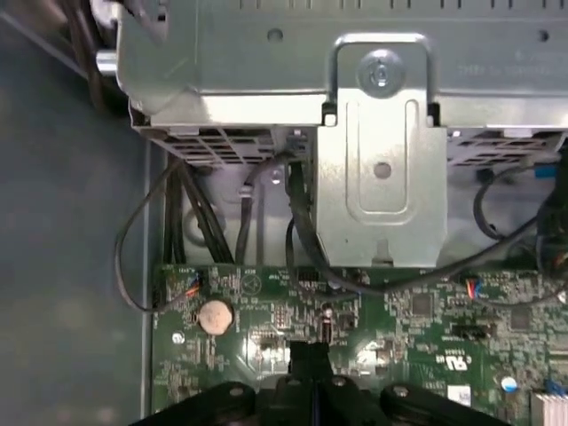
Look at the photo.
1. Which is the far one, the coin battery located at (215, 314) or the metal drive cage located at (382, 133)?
The coin battery.
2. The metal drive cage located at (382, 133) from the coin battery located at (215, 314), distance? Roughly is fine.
14 cm.
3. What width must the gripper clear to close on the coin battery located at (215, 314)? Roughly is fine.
2 cm.
